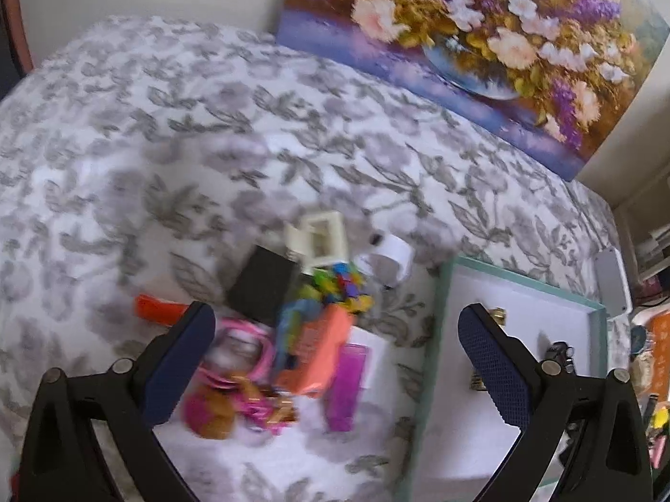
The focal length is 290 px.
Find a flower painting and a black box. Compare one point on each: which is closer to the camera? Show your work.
Flower painting: pixel (473, 1), depth ≈ 28.8 cm
Black box: pixel (265, 285), depth ≈ 20.6 cm
Depths: 20.6 < 28.8
Closer to the camera: black box
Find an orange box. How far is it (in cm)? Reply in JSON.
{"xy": [320, 345], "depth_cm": 17.3}
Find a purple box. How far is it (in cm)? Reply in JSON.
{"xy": [346, 383], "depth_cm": 17.4}
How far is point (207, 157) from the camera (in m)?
0.280
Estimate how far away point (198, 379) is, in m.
0.181
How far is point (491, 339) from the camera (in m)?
0.080
